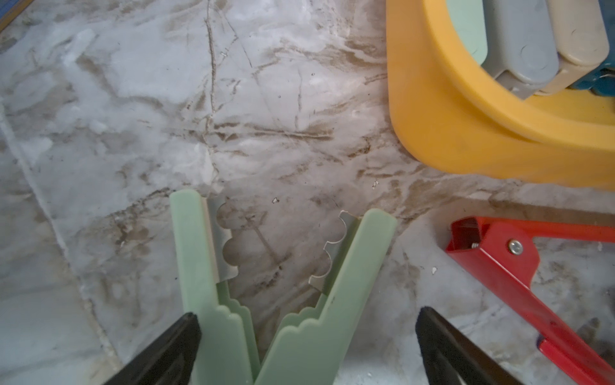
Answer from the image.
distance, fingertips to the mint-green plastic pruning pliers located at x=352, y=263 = 1.3 inches
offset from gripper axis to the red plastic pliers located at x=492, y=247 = right: 3.7 inches, up: 0.8 inches
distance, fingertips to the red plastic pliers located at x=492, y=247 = 3.9 inches
